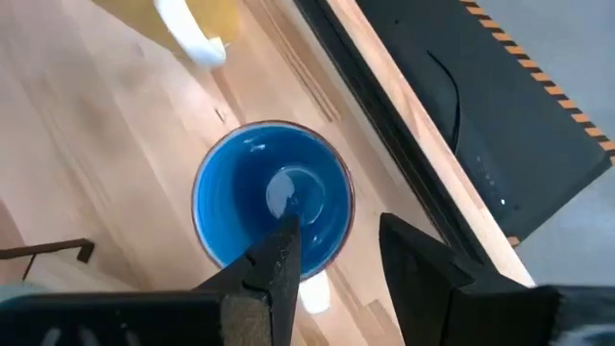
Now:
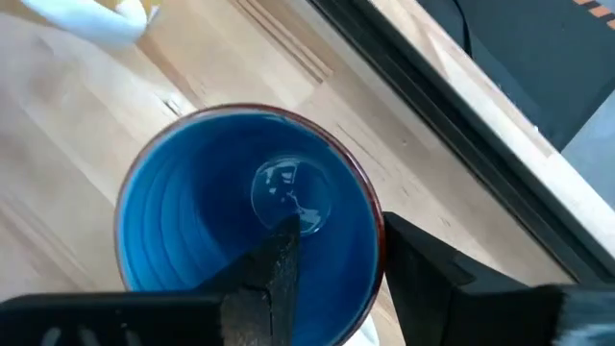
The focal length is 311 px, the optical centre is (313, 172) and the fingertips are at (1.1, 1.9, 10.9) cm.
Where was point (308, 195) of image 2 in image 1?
[306, 201]
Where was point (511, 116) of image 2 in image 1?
[456, 172]
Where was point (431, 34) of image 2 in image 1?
[413, 105]
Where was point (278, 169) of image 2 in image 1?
[289, 177]
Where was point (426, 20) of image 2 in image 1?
[411, 94]
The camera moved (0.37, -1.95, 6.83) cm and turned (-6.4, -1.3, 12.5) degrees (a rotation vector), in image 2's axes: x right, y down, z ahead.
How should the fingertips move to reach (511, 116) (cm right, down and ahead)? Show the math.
Same point in image 1: (456, 172)
Lens distortion: small
Corrected for the turn = (456, 172) rotated by (6.4, 1.3, -12.5) degrees = (459, 105)
Parallax in x = 459 - 511 = -52 px
Pixels from centre = 459 - 313 = 146 px
Depth = (focal length · move right - pixels from centre · move ahead) / parallax = (311 · 0.37 - 146 · 6.83) / (-52) = (115.07 - 997.18) / (-52) = -882.11 / (-52) = 17.0 cm
Right of the camera ≈ 11.0 cm
Down from the camera ≈ -3.1 cm
From the fingertips = (right, down, depth) - fingertips = (11.0, -3.1, 17.0) - (1.1, 1.9, 10.9) = (9.9, -5.0, 6.1) cm
Would the fingertips close on that exact spot? no
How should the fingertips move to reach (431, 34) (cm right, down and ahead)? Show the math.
Same point in image 1: (413, 105)
Lens distortion: small
Corrected for the turn = (413, 105) rotated by (6.4, 1.3, -12.5) degrees = (403, 45)
Parallax in x = 403 - 431 = -28 px
Pixels from centre = 403 - 313 = 90 px
Depth = (focal length · move right - pixels from centre · move ahead) / parallax = (311 · 0.37 - 90 · 6.83) / (-28) = (115.07 - 614.7) / (-28) = -499.63 / (-28) = 17.8 cm
Right of the camera ≈ 6.9 cm
Down from the camera ≈ -8.1 cm
From the fingertips = (right, down, depth) - fingertips = (6.9, -8.1, 17.8) - (1.1, 1.9, 10.9) = (5.8, -10.0, 6.9) cm
Would the fingertips close on that exact spot? no
